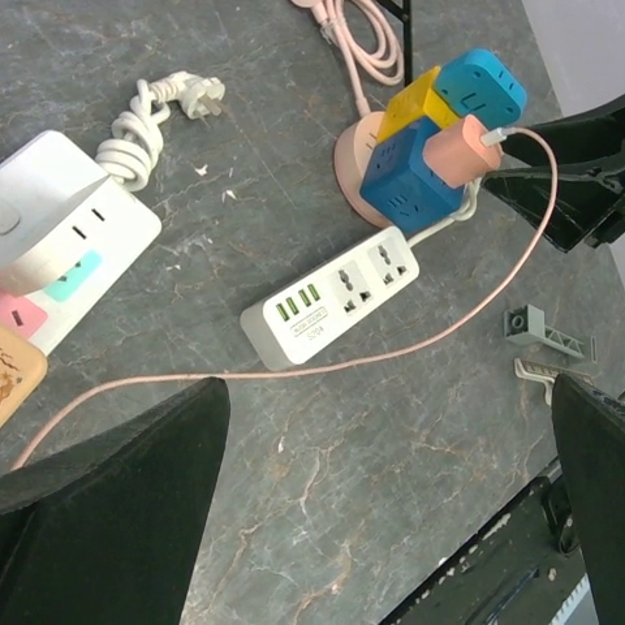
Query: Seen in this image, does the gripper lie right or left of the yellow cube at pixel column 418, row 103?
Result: Left
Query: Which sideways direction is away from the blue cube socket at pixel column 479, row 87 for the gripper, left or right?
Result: Left
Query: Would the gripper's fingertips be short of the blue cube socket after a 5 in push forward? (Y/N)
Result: Y
